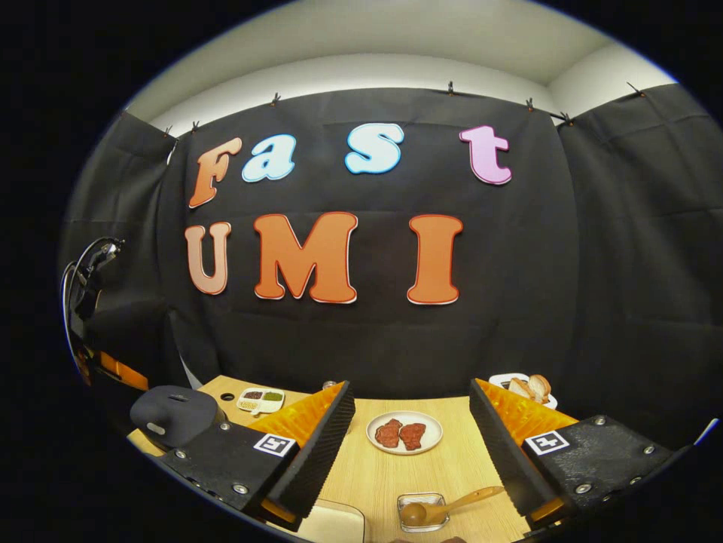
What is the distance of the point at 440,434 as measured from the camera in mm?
448

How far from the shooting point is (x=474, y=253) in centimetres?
66.0

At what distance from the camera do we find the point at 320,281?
73.5 centimetres

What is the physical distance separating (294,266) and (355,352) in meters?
0.363

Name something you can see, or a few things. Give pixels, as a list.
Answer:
- chopstick holder [422, 498]
- table [408, 471]

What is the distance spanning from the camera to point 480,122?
2.072 feet

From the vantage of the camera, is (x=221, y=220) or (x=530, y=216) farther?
(x=221, y=220)

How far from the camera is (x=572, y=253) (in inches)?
23.75

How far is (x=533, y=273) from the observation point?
633 mm

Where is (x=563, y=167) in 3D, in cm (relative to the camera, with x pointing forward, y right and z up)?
(59.5, 74.5, 47.9)

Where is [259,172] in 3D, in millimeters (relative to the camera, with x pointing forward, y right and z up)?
(741, -383, 393)

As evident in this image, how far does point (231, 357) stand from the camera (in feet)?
2.681

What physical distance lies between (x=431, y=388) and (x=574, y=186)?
40.60 inches

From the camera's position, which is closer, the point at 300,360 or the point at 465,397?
the point at 465,397

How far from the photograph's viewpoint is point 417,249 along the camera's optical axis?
0.686 m

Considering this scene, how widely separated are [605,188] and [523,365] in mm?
800

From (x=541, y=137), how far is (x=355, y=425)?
130.5cm
